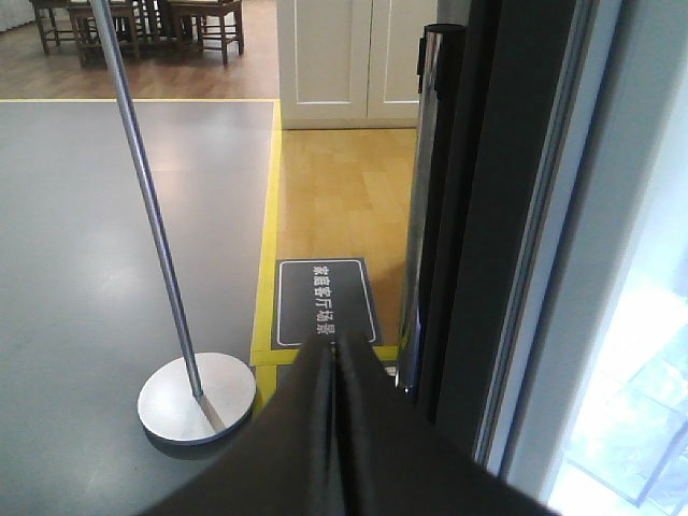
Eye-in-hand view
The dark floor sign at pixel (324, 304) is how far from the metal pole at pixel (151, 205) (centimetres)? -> 77.3
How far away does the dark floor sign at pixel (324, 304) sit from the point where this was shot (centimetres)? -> 166.3
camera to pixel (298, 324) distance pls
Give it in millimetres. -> 1586
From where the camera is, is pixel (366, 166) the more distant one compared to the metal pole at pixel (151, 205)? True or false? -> True
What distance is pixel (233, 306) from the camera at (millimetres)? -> 1666
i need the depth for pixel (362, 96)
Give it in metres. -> 3.053
